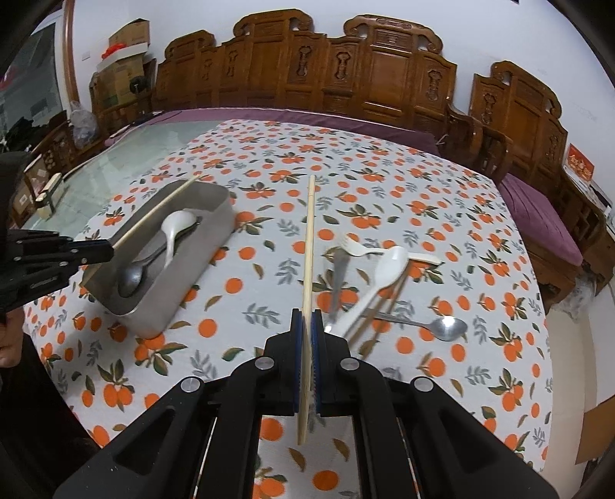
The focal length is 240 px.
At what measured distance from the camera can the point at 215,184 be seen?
292 millimetres

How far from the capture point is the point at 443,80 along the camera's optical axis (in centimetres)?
78.2

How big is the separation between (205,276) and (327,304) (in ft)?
0.472

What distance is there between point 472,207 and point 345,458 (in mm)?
478

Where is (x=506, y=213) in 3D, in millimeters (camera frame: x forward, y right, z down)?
(392, 459, -105)

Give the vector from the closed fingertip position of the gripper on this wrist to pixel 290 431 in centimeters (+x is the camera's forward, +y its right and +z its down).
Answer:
(3.1, -1.4, 10.8)

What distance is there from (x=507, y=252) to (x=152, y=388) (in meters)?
0.548

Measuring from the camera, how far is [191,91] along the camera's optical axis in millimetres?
1227

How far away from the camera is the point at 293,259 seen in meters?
0.282

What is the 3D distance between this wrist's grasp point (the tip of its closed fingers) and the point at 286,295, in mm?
122

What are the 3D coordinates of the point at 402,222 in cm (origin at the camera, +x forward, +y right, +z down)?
(33.8, 14.7, -5.6)

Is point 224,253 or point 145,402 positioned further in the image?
point 224,253

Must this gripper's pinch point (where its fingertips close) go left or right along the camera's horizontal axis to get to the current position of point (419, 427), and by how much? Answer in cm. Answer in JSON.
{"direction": "right", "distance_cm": 3.3}

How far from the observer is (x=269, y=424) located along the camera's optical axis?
16.3 centimetres

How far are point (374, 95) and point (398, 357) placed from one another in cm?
123.3

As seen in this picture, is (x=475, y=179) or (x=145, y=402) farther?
(x=475, y=179)

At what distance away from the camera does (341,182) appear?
1.314 ft

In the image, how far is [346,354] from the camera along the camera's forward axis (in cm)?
8.7

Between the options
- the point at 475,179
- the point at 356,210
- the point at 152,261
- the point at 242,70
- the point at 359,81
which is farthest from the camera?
the point at 242,70

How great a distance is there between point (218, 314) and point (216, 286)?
0.037m

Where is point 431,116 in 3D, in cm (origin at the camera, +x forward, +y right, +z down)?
(91.3, 63.5, -72.1)

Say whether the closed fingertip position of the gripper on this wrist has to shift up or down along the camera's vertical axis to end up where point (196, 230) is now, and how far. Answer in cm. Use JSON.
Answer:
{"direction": "up", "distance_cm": 6.7}

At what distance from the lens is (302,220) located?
330 millimetres

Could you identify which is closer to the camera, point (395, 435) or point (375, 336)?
point (395, 435)

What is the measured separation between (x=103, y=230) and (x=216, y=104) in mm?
1370

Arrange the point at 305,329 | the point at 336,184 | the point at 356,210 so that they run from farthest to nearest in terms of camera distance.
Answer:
the point at 336,184 → the point at 356,210 → the point at 305,329

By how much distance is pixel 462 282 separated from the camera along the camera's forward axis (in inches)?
10.49
